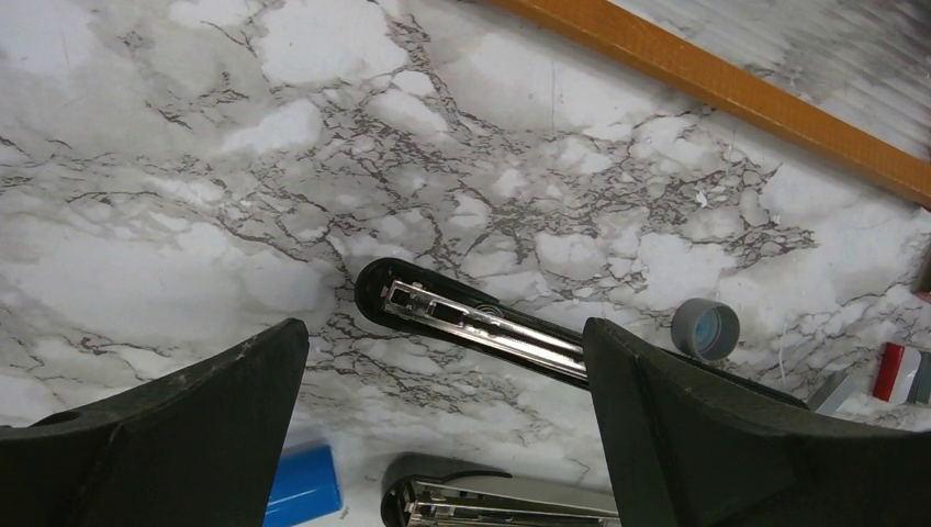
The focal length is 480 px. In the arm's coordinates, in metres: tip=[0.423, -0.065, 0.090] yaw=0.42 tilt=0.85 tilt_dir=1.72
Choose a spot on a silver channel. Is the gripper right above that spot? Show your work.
Silver channel: pixel (560, 361)
Spot straight below the gripper: (418, 308)
Gap right in the picture ≈ 0.064 m
Gap up in the picture ≈ -0.026 m
Picture right, in the arm's axes = (cos(yaw), sin(yaw)) = (cos(0.42), sin(0.42)) = (0.913, 0.408)
Picture up, in the arm's axes = (-sin(yaw), cos(yaw)) = (-0.408, 0.913)
Move = gap right × picture right + gap up × picture up = 0.064 × (0.913, 0.408) + (-0.026) × (-0.408, 0.913) = (0.069, 0.002) m
New position = tip + move = (0.423, -0.065) + (0.069, 0.002) = (0.492, -0.063) m
Length of the move = √(0.069² + 0.002²) = 0.069 m
Lined up (within 0.02 m)? 0.069 ≥ 0.02, so no
